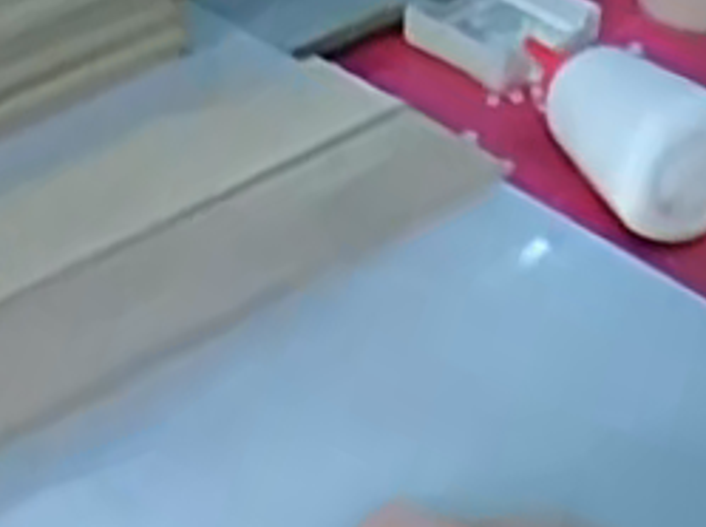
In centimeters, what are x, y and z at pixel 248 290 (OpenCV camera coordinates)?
(-3.7, 1.0, 59.1)

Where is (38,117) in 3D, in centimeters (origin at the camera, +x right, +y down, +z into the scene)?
(-13.6, -6.3, 71.8)

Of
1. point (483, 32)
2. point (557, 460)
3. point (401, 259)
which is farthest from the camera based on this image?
point (483, 32)

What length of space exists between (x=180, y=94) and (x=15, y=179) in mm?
88

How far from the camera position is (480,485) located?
1.788 feet

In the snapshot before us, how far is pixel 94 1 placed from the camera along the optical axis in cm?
75.1

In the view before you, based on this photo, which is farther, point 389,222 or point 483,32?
point 483,32

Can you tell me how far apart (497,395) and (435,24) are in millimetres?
293

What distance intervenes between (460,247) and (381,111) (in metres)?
0.101

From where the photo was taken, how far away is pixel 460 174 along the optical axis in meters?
0.667

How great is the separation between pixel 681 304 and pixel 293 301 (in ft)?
0.481

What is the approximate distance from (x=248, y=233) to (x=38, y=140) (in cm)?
13.4

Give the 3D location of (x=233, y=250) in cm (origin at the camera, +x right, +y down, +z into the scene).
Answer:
(-4.4, -0.5, 60.8)

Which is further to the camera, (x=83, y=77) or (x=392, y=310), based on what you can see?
(x=83, y=77)

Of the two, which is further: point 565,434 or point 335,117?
point 335,117

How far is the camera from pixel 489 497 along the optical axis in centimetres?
54.4

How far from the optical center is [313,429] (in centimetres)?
55.2

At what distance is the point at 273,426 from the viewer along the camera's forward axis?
55.0 centimetres

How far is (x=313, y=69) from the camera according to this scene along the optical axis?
74.6 centimetres

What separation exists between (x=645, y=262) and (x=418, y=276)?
100mm

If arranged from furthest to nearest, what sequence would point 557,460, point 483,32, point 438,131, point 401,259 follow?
point 483,32, point 438,131, point 401,259, point 557,460

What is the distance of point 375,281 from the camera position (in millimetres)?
603

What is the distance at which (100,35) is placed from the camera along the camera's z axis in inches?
29.43
